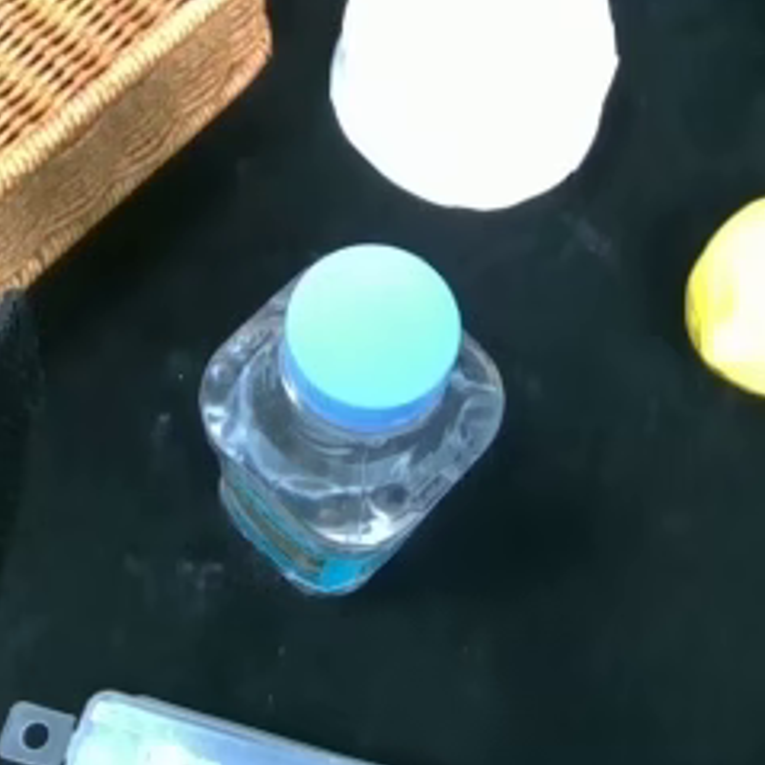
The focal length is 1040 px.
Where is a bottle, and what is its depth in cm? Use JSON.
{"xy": [350, 392], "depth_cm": 18.0}
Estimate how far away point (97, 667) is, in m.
0.317
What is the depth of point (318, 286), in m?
0.183
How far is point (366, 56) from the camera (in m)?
0.352
